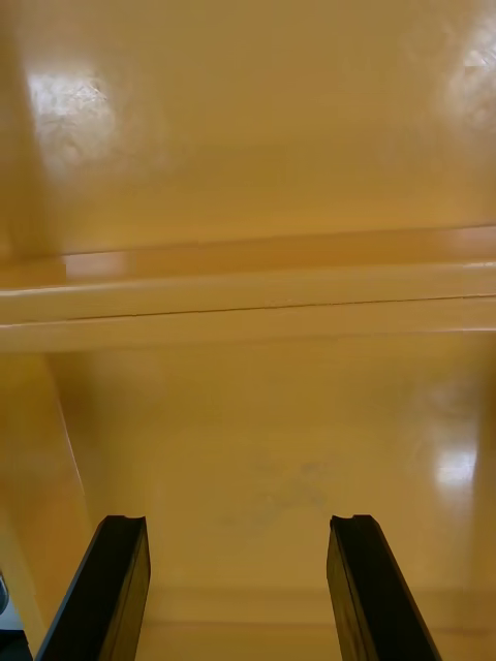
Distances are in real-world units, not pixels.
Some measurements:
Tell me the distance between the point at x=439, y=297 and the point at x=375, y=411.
11.3 centimeters
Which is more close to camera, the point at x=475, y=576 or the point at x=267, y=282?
The point at x=267, y=282
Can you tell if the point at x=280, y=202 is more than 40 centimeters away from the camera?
No
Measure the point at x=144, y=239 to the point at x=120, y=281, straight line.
6.4 centimeters
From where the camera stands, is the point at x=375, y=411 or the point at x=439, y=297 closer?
The point at x=439, y=297
